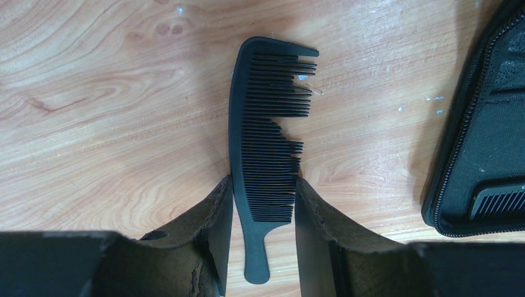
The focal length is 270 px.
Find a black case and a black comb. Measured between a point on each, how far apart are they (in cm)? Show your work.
Black case: at (475, 199), depth: about 14.1 cm
Black comb: at (267, 97), depth: about 11.4 cm
Gap across the image: about 12.1 cm
Depth gap = 14.1 - 11.4 = 2.7 cm
Total distance = sqrt(gap across the image^2 + depth gap^2) = sqrt(12.1^2 + 2.7^2) = 12.4 cm
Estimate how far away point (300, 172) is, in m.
0.146
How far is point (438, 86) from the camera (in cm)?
11.1
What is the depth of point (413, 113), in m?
0.120
